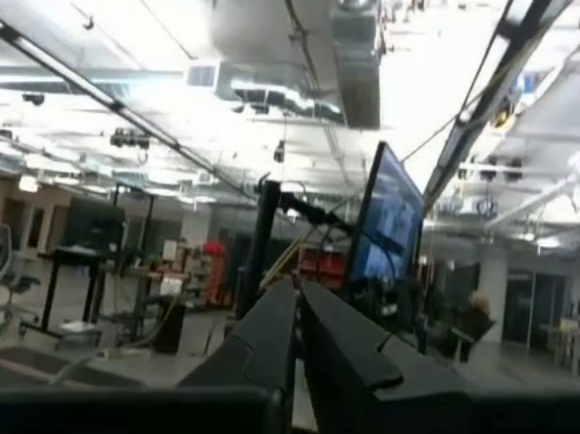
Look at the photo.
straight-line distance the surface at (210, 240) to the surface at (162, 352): 146 centimeters
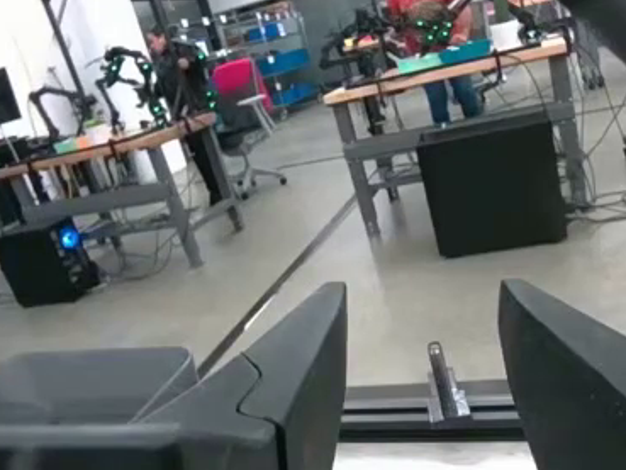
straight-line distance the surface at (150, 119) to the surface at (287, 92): 196 centimeters
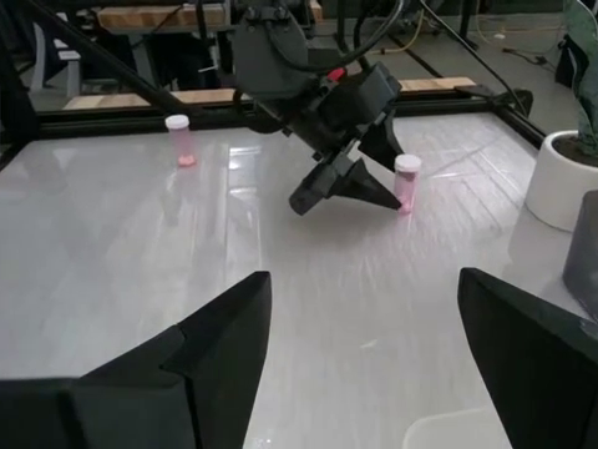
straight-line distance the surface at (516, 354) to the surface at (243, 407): 6 centimeters
